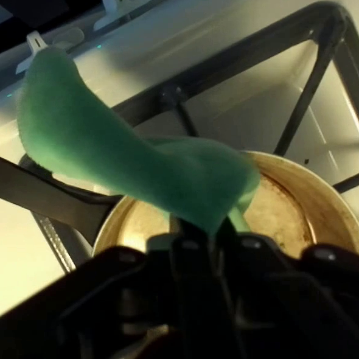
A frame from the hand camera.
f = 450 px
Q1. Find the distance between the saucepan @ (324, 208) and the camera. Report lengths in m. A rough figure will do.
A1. 0.29 metres.

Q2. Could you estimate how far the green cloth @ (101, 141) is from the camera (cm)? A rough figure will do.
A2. 15 centimetres.

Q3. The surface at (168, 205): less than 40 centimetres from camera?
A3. Yep.

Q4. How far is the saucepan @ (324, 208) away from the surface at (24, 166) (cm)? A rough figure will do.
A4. 21 centimetres.

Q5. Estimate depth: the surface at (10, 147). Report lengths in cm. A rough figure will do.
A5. 32 centimetres.

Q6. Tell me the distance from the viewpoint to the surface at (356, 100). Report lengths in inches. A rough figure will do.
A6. 14 inches.

